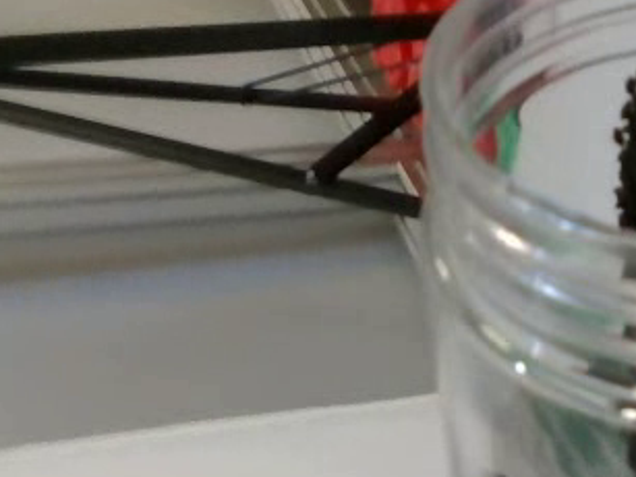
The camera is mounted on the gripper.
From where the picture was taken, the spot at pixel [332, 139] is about 1.20 metres away.
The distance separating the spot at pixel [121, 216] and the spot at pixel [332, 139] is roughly 0.21 metres.
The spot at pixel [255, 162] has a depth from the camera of 0.85 metres.
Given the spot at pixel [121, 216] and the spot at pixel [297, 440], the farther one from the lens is the spot at pixel [121, 216].
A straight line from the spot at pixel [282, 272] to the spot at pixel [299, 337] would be 0.10 metres long.
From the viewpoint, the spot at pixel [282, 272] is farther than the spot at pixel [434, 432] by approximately 0.19 metres.
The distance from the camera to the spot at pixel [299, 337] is 1.03 metres.
